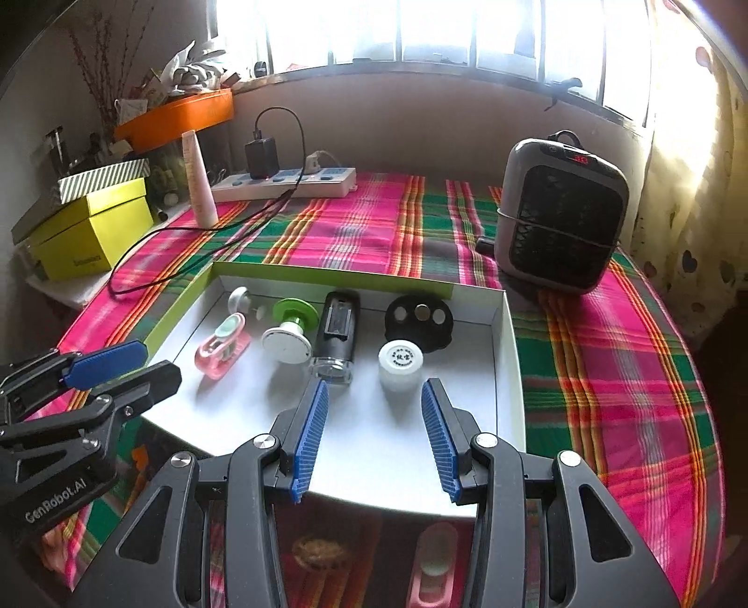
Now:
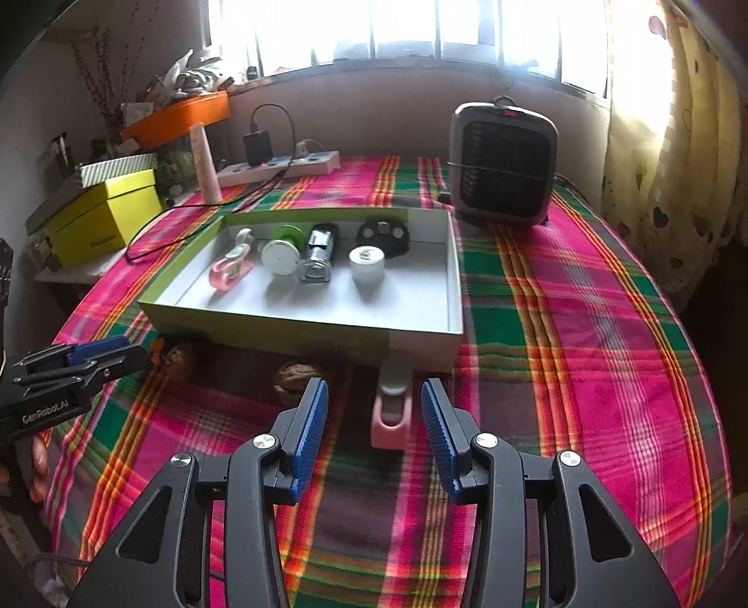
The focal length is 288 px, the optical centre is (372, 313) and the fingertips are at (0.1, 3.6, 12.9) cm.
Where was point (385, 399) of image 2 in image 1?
[425, 580]
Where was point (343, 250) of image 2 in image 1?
[367, 330]
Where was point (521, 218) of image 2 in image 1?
[576, 289]
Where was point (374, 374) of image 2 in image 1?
[410, 544]
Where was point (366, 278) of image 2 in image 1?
[397, 385]
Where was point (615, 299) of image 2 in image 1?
[659, 394]
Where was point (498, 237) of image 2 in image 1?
[549, 315]
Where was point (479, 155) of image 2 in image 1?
[540, 210]
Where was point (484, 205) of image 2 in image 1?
[536, 269]
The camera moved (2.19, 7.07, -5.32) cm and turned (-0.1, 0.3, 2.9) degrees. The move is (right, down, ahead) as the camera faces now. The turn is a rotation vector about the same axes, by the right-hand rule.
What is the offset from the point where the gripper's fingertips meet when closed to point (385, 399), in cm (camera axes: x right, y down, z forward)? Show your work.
Same point in image 1: (425, 580)
Lens distortion: too large to triangulate
Depth ≈ 13.6 cm
Right of the camera ≈ 0.7 cm
Down from the camera ≈ 4.2 cm
From the fingertips = (right, down, depth) − fingertips = (0.7, 4.2, 13.6) − (0.1, 3.6, 12.9) = (0.6, 0.6, 0.7) cm
Between the fingers? maybe
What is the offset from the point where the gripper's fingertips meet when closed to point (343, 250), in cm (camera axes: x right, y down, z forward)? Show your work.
Same point in image 1: (367, 330)
Lens distortion: small
Corrected for the turn = (367, 330) rotated by (0.1, -0.3, -2.9) degrees = (366, 330)
Shift in y = 330 − 250 = 80 px
Pixels from centre = 330 − 313 = 17 px
Depth = (focal length × move down − pixels from centre × move ahead) / shift = (288 × 7.07 − 17 × (-5.32)) / 80 = (2036.16 − (-90.44)) / 80 = 2126.6 / 80 = 26.6 cm
Right of the camera = (x − centre x) × depth / focal length = (343 − 372) × 26.6 / 288 = -2.7 cm
Down from the camera = (y − centre y) × depth / focal length = (250 − 313) × 26.6 / 288 = -5.8 cm
From the fingertips = (right, down, depth) − fingertips = (-2.7, -5.8, 26.6) − (0.1, 3.6, 12.9) = (-2.8, -9.4, 13.7) cm
Between the fingers? no
